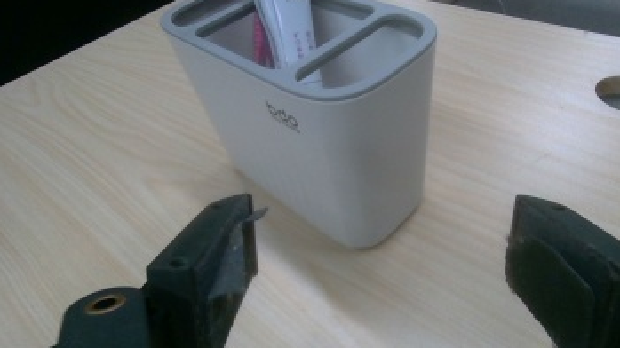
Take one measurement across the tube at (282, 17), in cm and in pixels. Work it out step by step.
True span ≈ 2.6 cm
Edges: (264, 24), (310, 8)
Apparent span = √((310 − 264)² + (24 − 8)²) = 49 px
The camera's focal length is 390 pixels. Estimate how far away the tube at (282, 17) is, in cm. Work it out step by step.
Depth = focal length × true span / apparent span = 390 × 2.6 / 49 = 20.7 cm
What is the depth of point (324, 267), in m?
0.229
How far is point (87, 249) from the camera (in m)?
0.259
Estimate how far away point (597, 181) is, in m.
0.248
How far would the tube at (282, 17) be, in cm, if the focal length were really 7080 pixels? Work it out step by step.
Depth = focal length × true span / apparent span = 7080 × 2.6 / 49 = 375.7 cm
